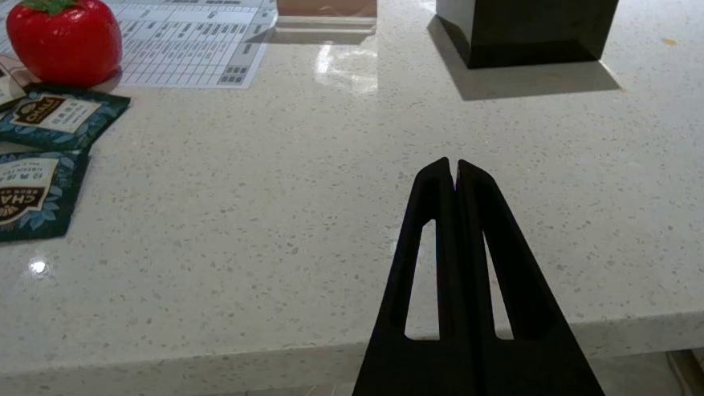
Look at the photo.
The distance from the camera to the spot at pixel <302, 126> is 421 mm.
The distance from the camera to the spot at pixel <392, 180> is 367 mm.
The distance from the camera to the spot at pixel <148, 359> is 273 mm.
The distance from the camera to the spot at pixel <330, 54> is 513 mm.
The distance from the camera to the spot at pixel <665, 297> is 280 mm.
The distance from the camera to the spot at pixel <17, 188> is 364 mm.
